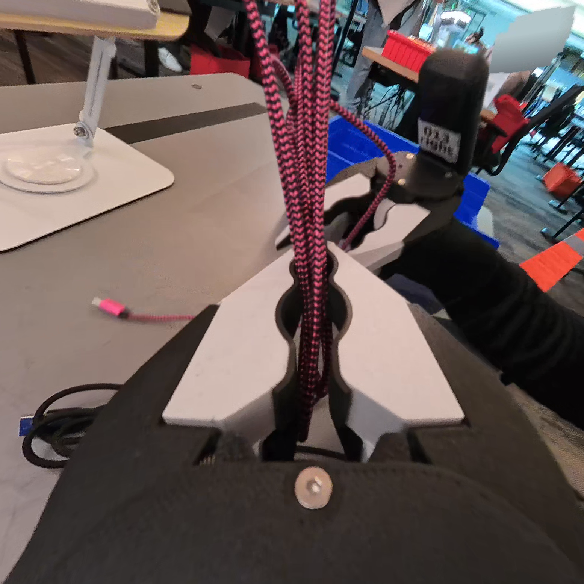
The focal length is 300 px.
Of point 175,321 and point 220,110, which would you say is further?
point 220,110

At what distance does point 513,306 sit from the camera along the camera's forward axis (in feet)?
0.98

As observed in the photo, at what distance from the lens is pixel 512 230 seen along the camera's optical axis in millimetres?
2504

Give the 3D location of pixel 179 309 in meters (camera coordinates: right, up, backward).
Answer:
(-0.101, -0.015, -0.288)

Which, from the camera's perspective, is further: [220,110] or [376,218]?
[220,110]

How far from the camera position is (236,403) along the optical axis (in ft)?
0.23

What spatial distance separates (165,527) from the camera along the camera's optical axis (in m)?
0.05

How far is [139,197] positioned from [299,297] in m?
0.33

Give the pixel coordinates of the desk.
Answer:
(149, 229)

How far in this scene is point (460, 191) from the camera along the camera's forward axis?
236 millimetres

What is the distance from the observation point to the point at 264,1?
2292mm

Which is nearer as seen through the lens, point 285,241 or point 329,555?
point 329,555

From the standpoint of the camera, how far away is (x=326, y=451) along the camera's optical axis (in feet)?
0.78

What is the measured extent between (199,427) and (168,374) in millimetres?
17

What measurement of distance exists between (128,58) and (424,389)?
328.2cm

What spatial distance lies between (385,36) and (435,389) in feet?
10.84

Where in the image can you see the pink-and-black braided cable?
(307, 190)

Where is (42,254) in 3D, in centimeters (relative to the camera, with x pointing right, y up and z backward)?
(-22.0, 3.6, -28.8)

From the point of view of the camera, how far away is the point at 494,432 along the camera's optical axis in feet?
0.19
